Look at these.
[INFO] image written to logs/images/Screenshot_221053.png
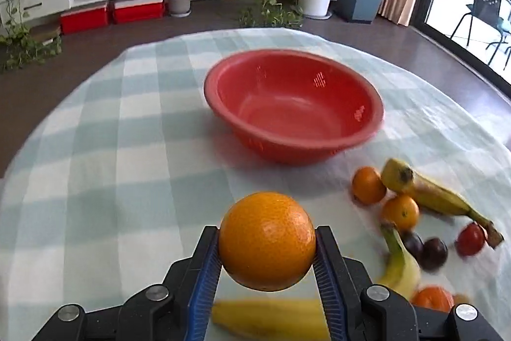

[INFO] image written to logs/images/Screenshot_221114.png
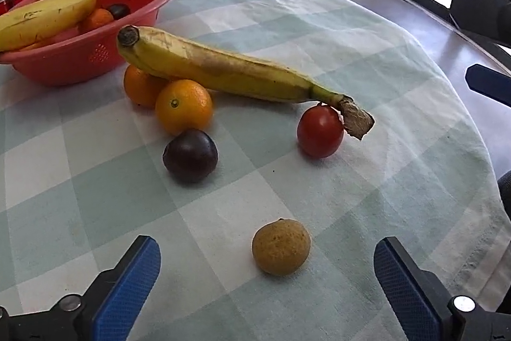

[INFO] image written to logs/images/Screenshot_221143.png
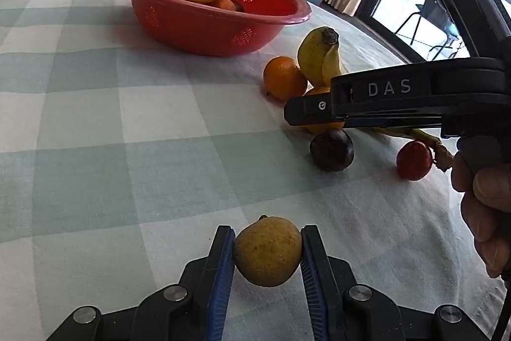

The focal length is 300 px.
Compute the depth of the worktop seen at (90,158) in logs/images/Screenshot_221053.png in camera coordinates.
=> 295 millimetres
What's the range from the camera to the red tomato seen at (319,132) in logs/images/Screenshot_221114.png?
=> 177 millimetres
